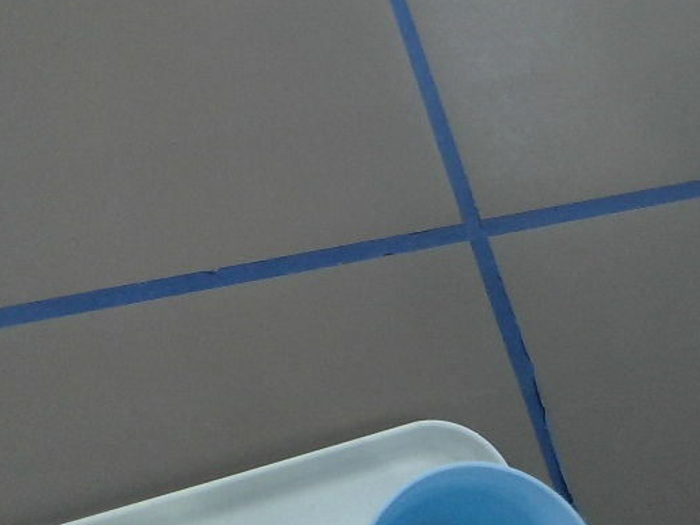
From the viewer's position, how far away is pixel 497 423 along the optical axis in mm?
284

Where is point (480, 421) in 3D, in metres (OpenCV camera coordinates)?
(0.059, 0.072, 0.284)

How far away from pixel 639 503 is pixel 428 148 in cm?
20.0

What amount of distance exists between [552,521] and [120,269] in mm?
218

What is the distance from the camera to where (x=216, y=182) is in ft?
1.066

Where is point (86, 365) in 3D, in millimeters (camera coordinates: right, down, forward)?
(-118, 46, 285)

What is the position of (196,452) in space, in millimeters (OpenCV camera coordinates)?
(-66, 82, 273)

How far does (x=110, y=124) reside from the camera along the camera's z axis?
1.100 ft

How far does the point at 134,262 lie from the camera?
1.002 feet

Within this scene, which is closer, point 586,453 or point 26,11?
point 586,453

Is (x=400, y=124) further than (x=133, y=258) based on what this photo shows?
Yes

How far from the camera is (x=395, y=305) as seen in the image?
11.97 inches

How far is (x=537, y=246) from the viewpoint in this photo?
32.1cm

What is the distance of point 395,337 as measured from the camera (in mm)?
298

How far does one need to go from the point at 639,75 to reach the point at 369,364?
23.8 cm

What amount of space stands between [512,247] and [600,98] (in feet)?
0.374

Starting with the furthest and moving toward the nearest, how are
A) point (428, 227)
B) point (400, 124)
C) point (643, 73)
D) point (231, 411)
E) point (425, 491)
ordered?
point (643, 73) > point (400, 124) > point (428, 227) > point (231, 411) > point (425, 491)

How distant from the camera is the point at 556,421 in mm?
286

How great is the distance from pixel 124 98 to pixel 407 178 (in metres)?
0.158

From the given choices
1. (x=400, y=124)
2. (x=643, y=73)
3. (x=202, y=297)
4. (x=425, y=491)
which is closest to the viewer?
(x=425, y=491)

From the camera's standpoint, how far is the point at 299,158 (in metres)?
0.334

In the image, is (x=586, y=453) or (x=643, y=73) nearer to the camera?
(x=586, y=453)

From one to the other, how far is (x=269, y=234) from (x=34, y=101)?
0.147m
